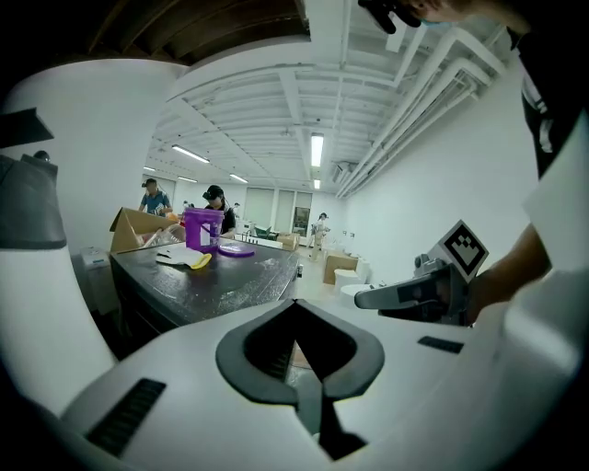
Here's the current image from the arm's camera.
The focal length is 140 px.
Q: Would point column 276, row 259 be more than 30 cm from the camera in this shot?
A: yep
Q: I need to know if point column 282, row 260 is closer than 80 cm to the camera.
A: yep
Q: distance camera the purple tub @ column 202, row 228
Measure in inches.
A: approximately 18.3 in
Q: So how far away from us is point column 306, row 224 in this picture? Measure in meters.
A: approximately 4.784 m
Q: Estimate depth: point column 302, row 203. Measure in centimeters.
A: approximately 476.1 cm
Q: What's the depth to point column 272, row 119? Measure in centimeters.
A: approximately 191.2 cm
